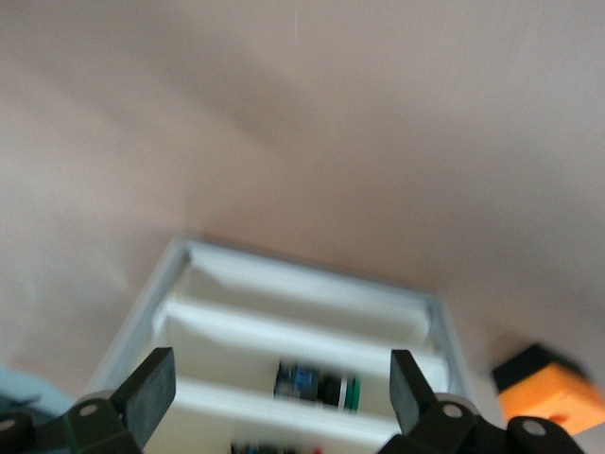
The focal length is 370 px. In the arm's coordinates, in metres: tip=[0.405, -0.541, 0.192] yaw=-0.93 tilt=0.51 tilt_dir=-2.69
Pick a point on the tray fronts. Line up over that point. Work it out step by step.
Tray fronts: pixel (285, 326)
Going straight down, the gripper lands at: (315, 177)
Error right in the image ≈ -0.021 m
Error up in the image ≈ -0.103 m
Image right, in the arm's axes = (cos(yaw), sin(yaw)) = (cos(-0.93), sin(-0.93)) = (0.598, -0.802)
Image up, in the arm's axes = (-sin(yaw), cos(yaw)) = (0.802, 0.598)
Move = error right × image right + error up × image up = -0.021 × (0.598, -0.802) + (-0.103) × (0.802, 0.598) = (-0.095, -0.045) m
Goal = tip + move = (0.405, -0.541) + (-0.095, -0.045) = (0.310, -0.586) m
Length of the move = √((-0.095)² + (-0.045)²) = 0.105 m
Lined up to begin with (within 0.02 m)? 0.105 ≥ 0.02, so no
